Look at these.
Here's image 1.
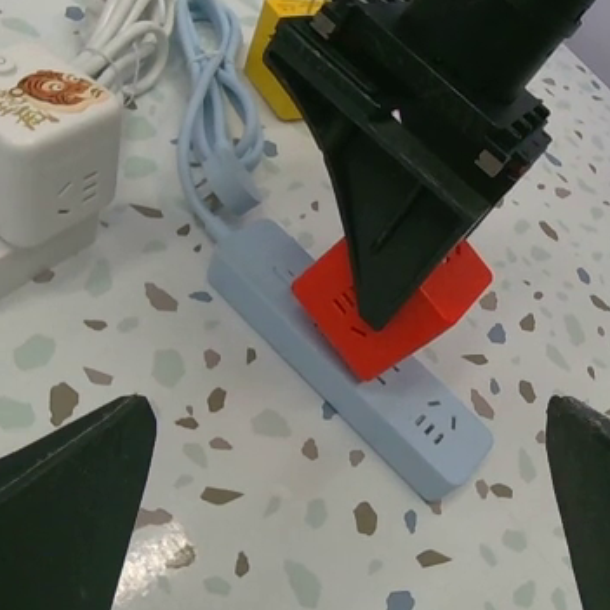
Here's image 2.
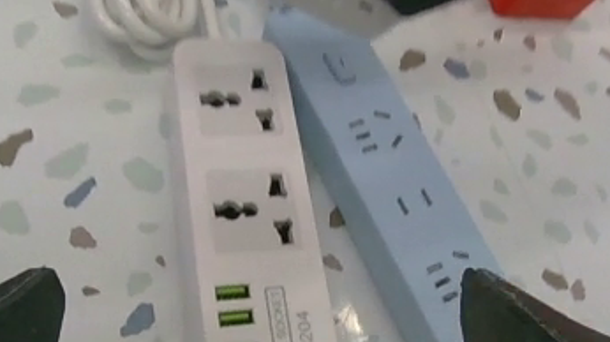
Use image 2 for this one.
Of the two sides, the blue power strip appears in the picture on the right.
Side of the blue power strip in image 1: right.
